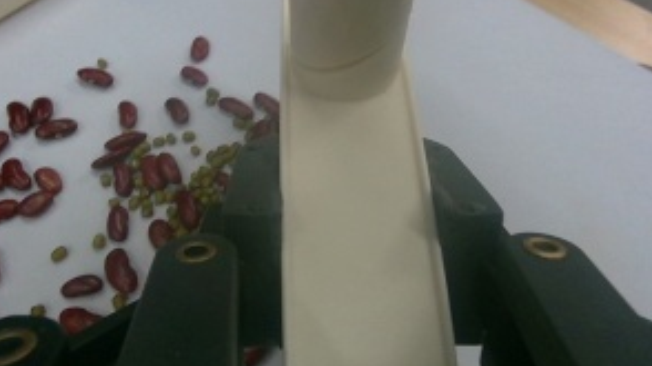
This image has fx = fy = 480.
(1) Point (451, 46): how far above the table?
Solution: 0 millimeters
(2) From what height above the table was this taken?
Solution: 166 millimeters
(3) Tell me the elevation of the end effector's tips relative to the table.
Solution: 71 millimeters
